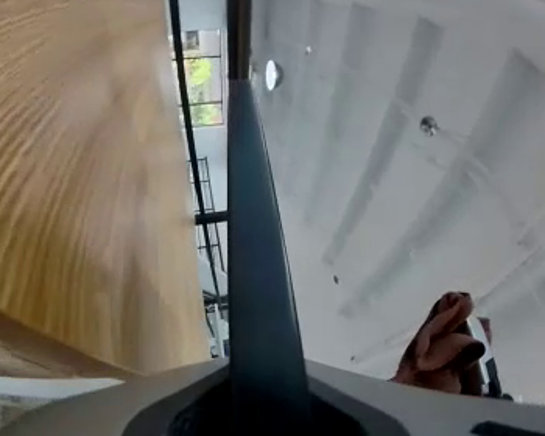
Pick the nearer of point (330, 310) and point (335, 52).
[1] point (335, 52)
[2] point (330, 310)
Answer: 1
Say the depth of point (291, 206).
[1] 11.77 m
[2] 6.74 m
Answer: 2
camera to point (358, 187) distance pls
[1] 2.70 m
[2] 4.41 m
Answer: 2
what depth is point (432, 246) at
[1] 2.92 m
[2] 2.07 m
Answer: 1
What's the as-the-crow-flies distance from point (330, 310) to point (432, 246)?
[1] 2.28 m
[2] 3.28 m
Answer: 2
